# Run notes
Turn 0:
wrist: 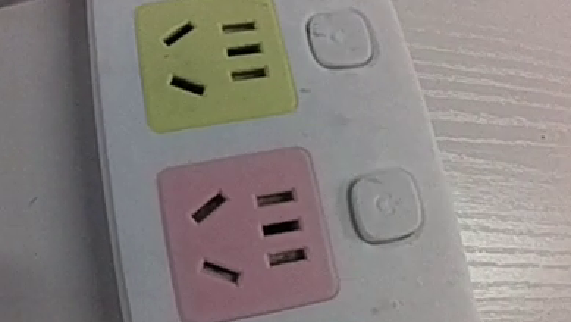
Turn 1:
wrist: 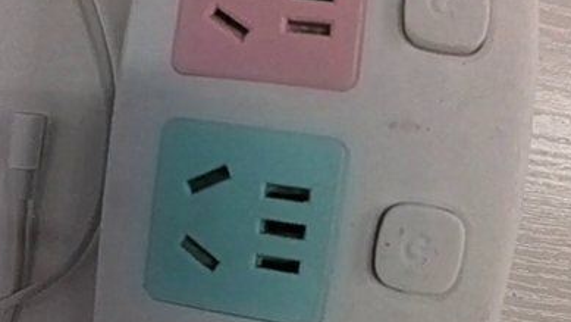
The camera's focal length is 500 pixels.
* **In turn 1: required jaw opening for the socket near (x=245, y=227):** 3.2 centimetres
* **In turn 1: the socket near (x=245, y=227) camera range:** 8.4 centimetres
